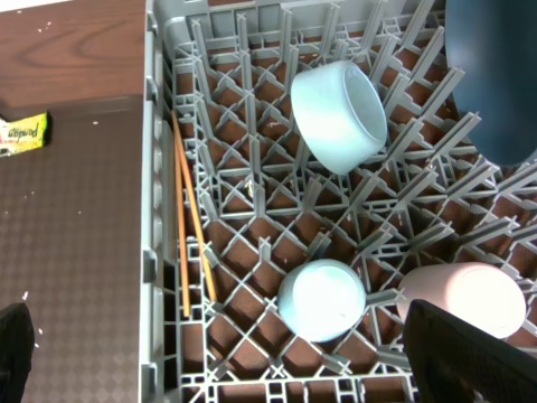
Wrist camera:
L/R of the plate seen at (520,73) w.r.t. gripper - right
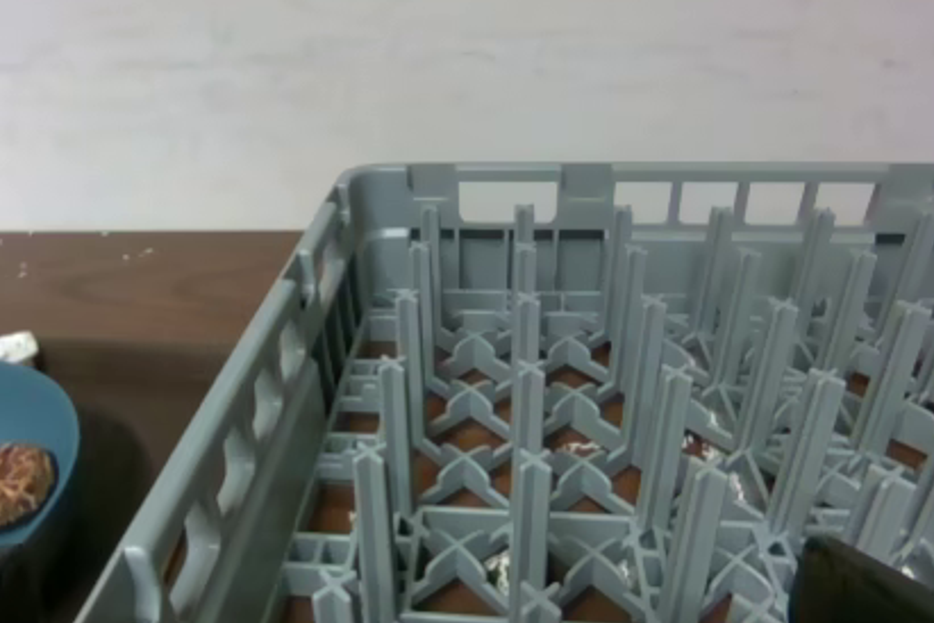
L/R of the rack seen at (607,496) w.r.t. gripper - right
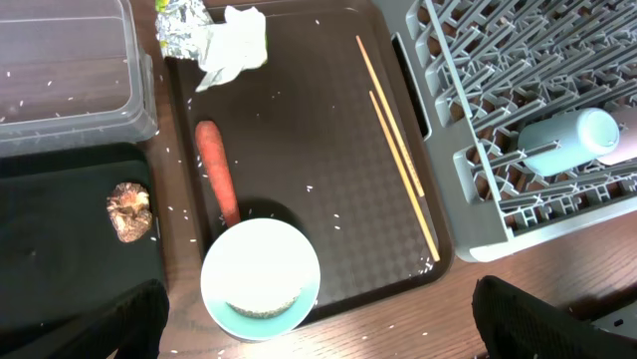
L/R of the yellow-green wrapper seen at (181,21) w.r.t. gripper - left
